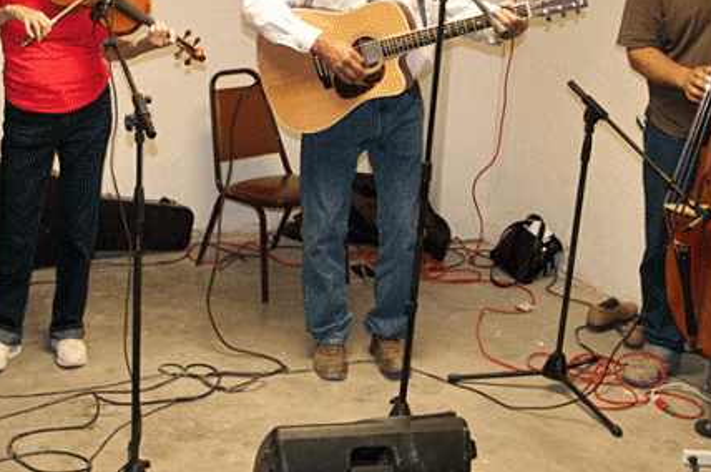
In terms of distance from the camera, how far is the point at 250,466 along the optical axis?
3424 mm

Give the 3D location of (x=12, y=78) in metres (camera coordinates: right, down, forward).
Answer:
(-1.12, -0.51, 3.64)

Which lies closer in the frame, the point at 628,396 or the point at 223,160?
the point at 628,396

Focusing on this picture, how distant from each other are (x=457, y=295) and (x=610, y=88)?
109cm

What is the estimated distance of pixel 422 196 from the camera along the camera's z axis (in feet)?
10.5

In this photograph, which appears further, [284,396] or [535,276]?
[535,276]

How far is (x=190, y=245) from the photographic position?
5324mm

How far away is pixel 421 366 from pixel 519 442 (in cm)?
60

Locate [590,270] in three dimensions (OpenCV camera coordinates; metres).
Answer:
(1.03, 0.15, 5.24)

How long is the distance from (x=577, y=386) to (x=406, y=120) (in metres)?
1.11

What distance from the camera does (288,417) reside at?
3.73 meters

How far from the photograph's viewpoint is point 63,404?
3.70 m

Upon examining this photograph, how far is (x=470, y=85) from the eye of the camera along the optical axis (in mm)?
5561

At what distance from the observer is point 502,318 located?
4.76 m

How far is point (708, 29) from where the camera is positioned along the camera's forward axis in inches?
155

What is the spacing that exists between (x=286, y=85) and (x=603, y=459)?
1.57m

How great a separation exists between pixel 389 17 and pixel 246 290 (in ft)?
5.05

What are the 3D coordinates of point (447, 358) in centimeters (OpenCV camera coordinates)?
(33, 45, 432)

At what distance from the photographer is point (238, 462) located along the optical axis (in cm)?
343

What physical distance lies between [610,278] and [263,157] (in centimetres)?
165
